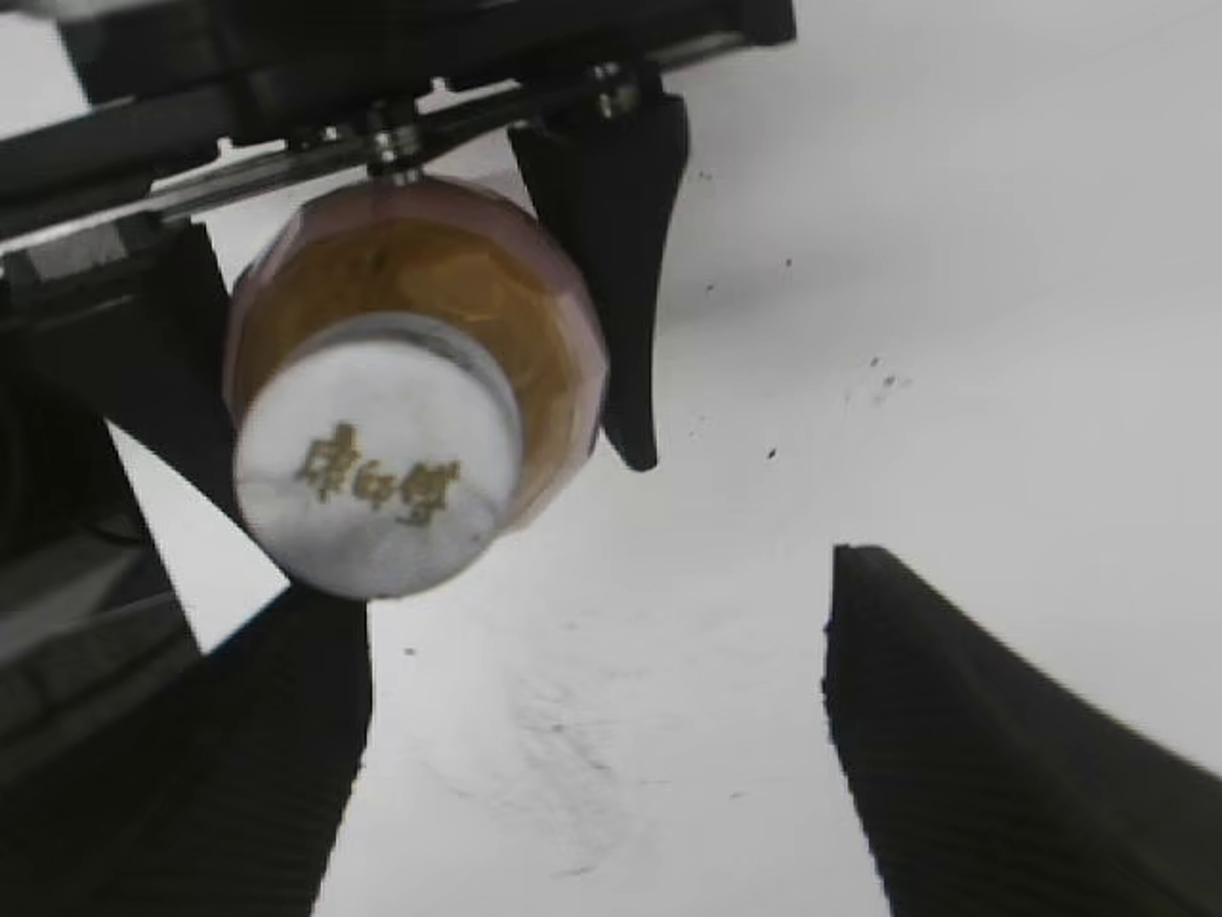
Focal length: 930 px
will need to grip the cap located at column 379, row 447, how wide is it 34mm
Tell me the width of the bottle located at column 417, row 354 in the real world. 61mm
What's the length of the vector from the bottle located at column 417, row 354 to the cap located at column 379, row 447? 11mm
Give me the range from the camera to the cap located at column 379, row 447. 102mm
